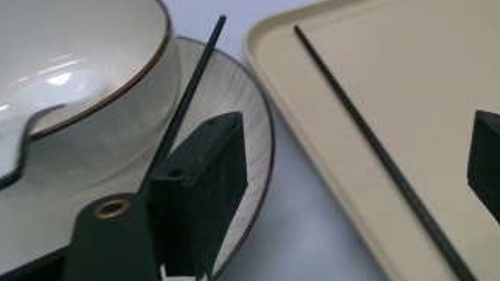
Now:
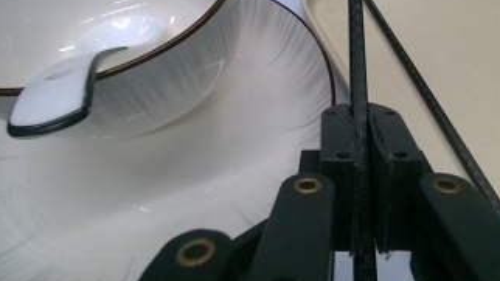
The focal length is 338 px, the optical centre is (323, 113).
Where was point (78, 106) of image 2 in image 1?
[10, 169]
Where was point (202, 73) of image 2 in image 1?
[142, 124]
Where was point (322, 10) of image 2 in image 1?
[262, 53]
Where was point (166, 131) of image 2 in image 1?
[111, 182]
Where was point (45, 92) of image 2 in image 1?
out of view
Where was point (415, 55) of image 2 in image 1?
[351, 89]
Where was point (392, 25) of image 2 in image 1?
[328, 63]
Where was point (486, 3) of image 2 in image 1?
[411, 39]
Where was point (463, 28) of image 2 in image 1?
[392, 62]
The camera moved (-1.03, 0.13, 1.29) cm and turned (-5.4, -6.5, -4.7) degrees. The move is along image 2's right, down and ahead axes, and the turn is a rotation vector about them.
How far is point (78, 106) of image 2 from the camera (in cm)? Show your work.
Same point in image 1: (10, 169)
Lens distortion: small
With the camera's turn undone = (10, 169) rotated by (5.4, 6.5, 4.7) degrees = (75, 111)
Shift in y = 111 - 106 = 5 px, too small to triangulate
Depth: about 8.1 cm
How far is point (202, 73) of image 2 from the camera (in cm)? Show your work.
Same point in image 1: (142, 124)
Lens distortion: small
With the camera's turn undone = (142, 124) rotated by (5.4, 6.5, 4.7) degrees = (189, 80)
Shift in x = 189 - 202 = -13 px
Pixels from centre = 189 - 323 = -134 px
Depth = (focal length * move right - pixels from centre * move ahead) / shift = (338 * (-1.03) - (-134) * 1.29) / (-13) = (-348.14 - (-172.86)) / (-13) = -175.28 / (-13) = 13.5 cm
